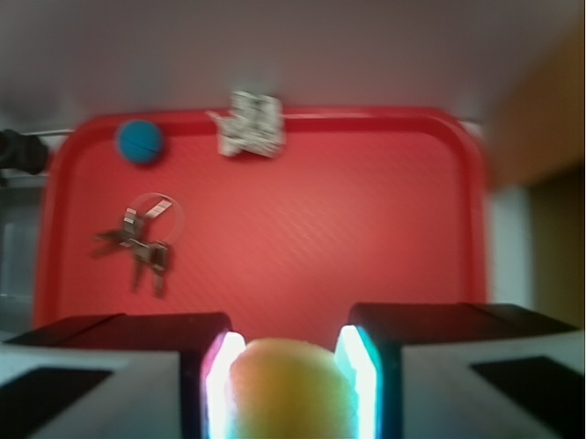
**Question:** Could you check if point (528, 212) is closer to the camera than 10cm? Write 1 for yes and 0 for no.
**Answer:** 0

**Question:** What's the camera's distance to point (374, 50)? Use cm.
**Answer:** The range from the camera to point (374, 50) is 21.3cm.

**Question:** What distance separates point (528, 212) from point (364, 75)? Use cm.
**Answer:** Measured in 3D, the distance from point (528, 212) to point (364, 75) is 19.6cm.

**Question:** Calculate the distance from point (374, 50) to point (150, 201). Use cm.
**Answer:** From point (374, 50) to point (150, 201) it is 24.0cm.

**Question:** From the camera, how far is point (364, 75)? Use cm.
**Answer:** The camera is separated from point (364, 75) by 24.0cm.

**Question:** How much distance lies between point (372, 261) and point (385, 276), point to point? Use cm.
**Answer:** A straight line from point (372, 261) to point (385, 276) would be 1.8cm long.

